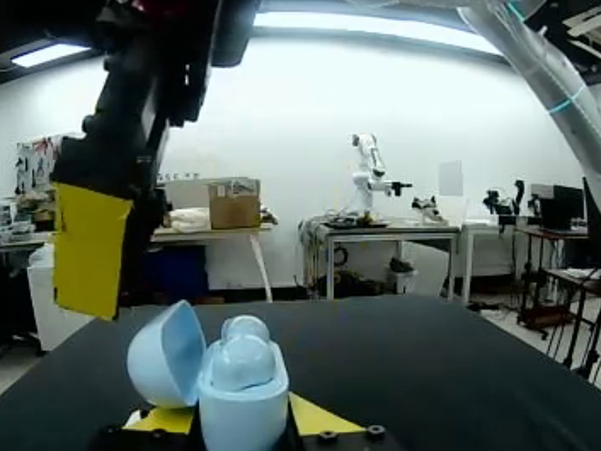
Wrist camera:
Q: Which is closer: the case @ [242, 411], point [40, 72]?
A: case @ [242, 411]
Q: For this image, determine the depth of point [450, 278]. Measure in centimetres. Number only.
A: 249.8
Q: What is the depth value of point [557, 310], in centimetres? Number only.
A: 237.5
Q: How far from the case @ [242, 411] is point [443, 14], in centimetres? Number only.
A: 359.8
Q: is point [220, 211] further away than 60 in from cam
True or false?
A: True.
